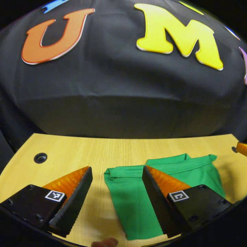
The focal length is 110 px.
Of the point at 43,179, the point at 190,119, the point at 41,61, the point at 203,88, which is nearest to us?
the point at 43,179

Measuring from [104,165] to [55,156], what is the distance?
145 millimetres

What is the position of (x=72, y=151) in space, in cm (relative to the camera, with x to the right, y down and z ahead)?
(-14.8, 9.1, 28.5)

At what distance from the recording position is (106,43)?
21.5 centimetres

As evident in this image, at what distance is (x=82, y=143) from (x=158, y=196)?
0.959ft

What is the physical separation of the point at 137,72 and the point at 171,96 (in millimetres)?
127

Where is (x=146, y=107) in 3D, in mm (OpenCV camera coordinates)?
(66, -53, 313)

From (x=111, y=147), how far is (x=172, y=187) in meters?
0.25

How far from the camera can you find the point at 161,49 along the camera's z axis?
8.60 inches

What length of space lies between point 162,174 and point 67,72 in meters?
0.34

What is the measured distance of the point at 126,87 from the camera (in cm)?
27.9

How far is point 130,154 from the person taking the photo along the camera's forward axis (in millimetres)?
300

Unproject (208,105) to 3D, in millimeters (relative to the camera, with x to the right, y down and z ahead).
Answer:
(318, -79, 316)

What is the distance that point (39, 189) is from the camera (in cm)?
6.1

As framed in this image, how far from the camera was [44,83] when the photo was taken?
258 mm

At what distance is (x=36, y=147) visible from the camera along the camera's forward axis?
27.3cm

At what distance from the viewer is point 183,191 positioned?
70mm

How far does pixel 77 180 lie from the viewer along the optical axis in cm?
10.1

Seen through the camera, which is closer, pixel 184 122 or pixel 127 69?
pixel 127 69

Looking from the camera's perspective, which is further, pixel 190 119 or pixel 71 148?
pixel 190 119

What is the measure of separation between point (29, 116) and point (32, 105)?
6.0 cm

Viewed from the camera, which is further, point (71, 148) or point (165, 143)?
point (165, 143)

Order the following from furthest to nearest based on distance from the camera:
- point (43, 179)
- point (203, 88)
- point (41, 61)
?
point (203, 88), point (41, 61), point (43, 179)
